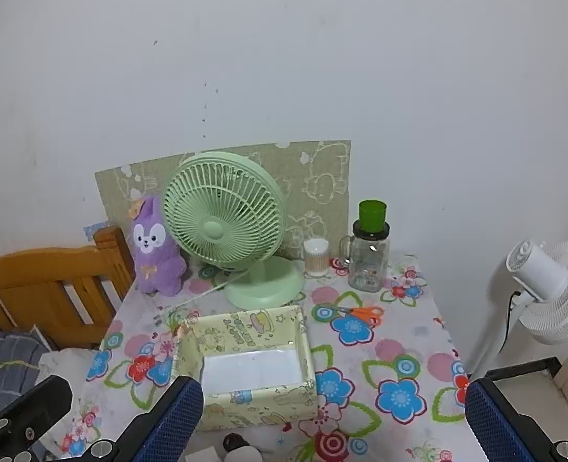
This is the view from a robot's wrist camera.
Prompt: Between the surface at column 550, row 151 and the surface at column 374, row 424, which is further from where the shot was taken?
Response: the surface at column 550, row 151

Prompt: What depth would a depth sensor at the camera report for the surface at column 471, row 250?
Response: about 29.9 inches

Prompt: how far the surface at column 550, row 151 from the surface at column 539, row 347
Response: about 36.0 inches

